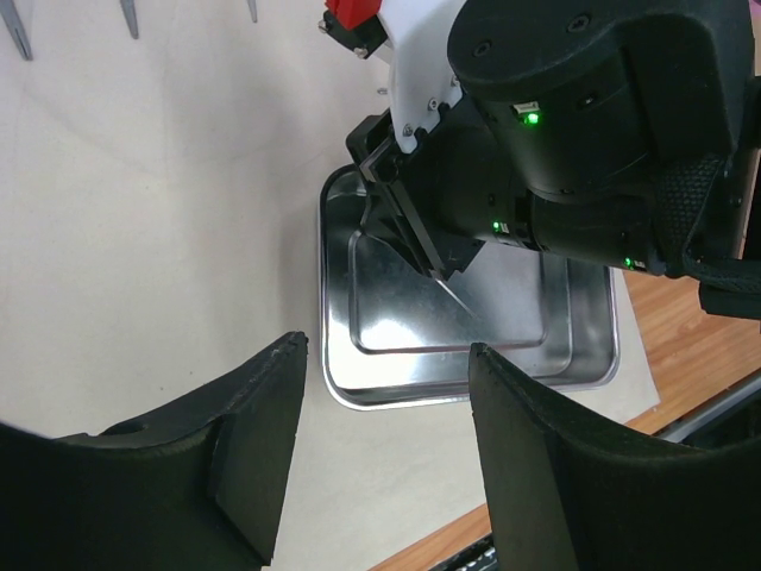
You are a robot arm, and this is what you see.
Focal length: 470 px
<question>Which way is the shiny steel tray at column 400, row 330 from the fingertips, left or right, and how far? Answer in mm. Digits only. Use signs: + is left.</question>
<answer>-7</answer>
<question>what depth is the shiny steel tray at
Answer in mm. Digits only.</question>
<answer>348</answer>
